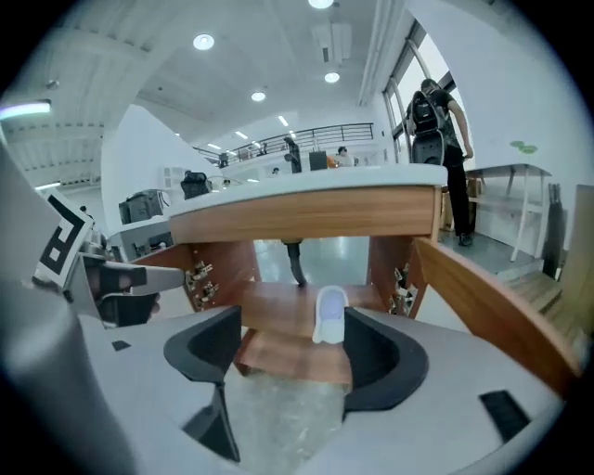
Seen from the camera, which is farther off, pixel column 190, row 128 or pixel column 280, row 309? Answer in a sentence. Looking at pixel column 190, row 128 and pixel column 280, row 309, the one further back is pixel column 190, row 128.
Seen from the camera, which is farther off, pixel column 202, row 168 or pixel column 358, row 151? Answer in a sentence. Looking at pixel column 202, row 168 and pixel column 358, row 151, the one further back is pixel column 358, row 151.
Seen from the camera, which is farther off, pixel column 242, row 254 or pixel column 230, row 169? Answer in a sentence. Looking at pixel column 242, row 254 and pixel column 230, row 169, the one further back is pixel column 230, row 169.
Depth of pixel column 274, row 148 from the viewer? Answer in a sentence. From the lens, pixel column 274, row 148 is about 5.70 metres away.
